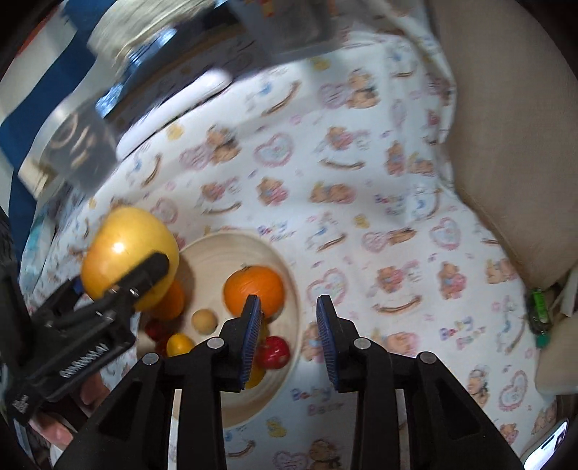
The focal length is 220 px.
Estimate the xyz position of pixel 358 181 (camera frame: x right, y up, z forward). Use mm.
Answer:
(68, 61, 204)

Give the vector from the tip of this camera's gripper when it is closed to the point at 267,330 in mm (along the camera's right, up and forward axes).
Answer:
(-19, -34, 43)

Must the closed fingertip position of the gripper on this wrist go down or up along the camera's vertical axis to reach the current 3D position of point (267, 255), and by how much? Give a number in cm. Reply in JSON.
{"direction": "up", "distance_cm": 2.6}

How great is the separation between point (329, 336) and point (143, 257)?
0.416 feet

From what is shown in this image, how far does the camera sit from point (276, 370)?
151mm

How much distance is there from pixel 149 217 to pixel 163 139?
0.07m

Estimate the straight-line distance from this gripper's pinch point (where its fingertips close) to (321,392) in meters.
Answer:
0.08

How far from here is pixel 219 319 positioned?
0.643 ft

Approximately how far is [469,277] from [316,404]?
16.5 cm

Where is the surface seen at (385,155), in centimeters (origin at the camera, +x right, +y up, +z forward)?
(8.8, 8.1, 17.8)

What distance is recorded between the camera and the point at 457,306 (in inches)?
5.45

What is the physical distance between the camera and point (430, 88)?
0.14 meters

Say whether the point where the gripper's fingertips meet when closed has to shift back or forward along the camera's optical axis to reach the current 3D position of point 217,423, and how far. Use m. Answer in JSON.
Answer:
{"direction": "back", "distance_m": 0.087}

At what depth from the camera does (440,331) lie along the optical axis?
135 millimetres

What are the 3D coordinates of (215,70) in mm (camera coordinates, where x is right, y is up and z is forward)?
(-62, 144, 135)

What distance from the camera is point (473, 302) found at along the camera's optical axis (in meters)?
0.13

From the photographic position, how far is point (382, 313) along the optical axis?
0.533ft

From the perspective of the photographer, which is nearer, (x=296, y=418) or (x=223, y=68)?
(x=296, y=418)

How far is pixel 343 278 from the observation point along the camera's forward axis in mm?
180

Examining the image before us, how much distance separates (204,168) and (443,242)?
229 millimetres

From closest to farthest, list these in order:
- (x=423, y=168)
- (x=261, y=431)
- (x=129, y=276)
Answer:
1. (x=129, y=276)
2. (x=261, y=431)
3. (x=423, y=168)

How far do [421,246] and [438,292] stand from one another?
0.04 meters

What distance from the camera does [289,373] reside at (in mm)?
133

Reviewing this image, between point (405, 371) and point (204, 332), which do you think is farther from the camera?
point (204, 332)

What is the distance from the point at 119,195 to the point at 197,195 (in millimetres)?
87

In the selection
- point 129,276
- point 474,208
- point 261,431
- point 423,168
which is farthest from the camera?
point 423,168

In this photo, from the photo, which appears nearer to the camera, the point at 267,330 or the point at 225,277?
the point at 267,330
